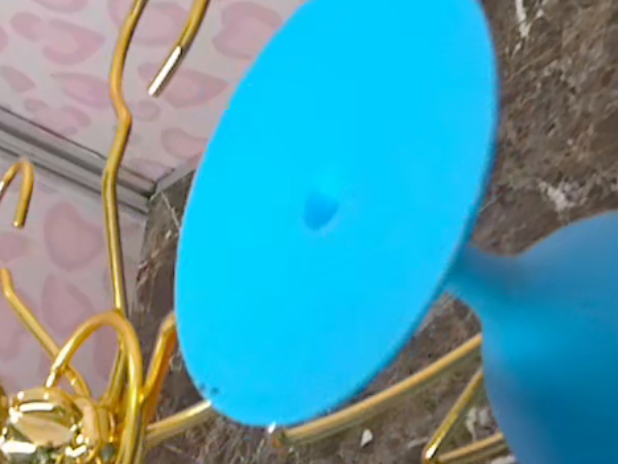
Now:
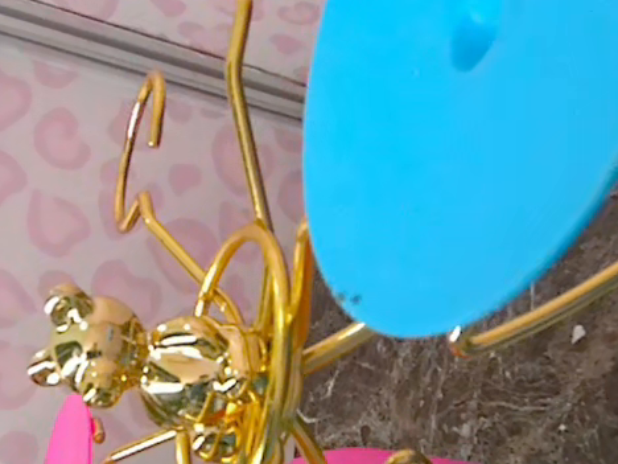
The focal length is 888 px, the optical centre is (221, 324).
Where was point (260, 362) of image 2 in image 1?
[109, 434]
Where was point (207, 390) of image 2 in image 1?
[58, 454]
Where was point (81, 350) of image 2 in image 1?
out of view
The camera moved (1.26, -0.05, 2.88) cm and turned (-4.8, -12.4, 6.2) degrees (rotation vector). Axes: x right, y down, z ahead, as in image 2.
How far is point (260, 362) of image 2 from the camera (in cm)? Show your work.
Match in image 1: (109, 434)
Lens distortion: small, but non-square pixels can throw off triangulation
Depth by eye: about 19.7 cm
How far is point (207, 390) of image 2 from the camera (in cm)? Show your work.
Match in image 1: (58, 454)
Lens distortion: small, but non-square pixels can throw off triangulation
Depth by eye: about 20.0 cm
